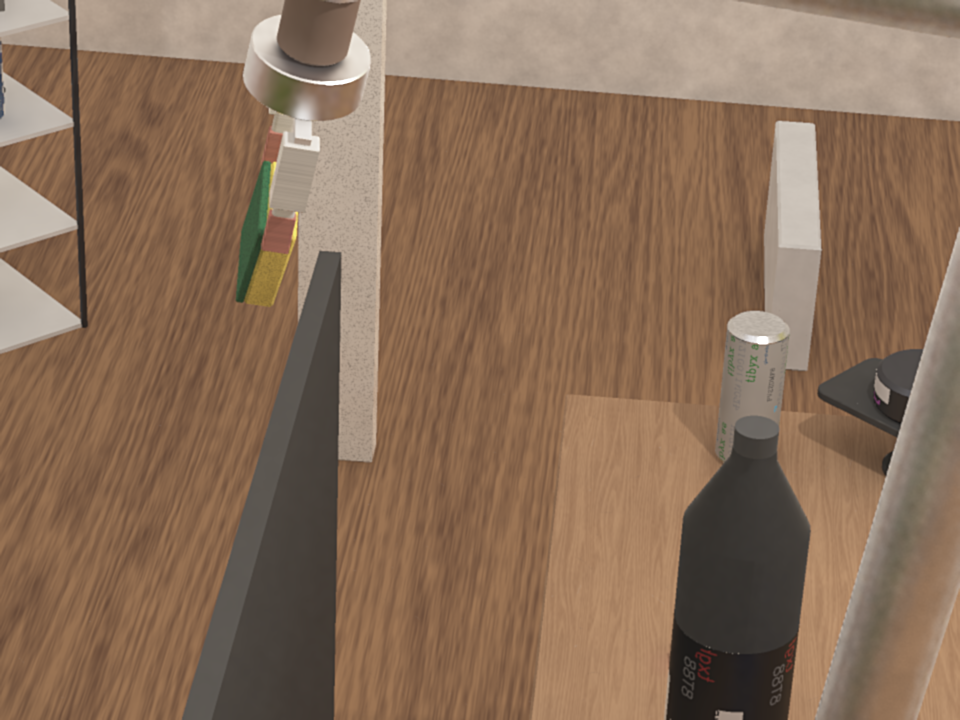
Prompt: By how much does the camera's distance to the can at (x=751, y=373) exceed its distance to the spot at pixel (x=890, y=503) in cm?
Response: Approx. 72 centimetres.

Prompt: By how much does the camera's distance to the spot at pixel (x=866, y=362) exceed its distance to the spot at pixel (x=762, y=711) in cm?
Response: Approx. 51 centimetres.

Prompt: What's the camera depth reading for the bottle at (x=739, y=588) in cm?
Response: Approx. 183 centimetres.

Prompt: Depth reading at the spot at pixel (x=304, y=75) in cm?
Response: Approx. 183 centimetres.

